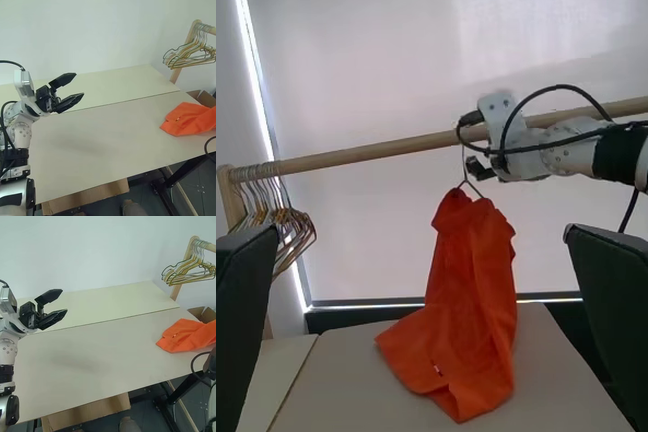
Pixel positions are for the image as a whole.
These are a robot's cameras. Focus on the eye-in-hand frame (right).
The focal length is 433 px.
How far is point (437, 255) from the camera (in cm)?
71.4
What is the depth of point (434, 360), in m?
0.603
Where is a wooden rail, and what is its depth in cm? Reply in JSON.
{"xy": [393, 149], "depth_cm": 77.8}
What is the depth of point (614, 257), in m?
0.086
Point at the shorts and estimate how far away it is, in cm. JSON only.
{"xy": [460, 315], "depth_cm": 66.2}
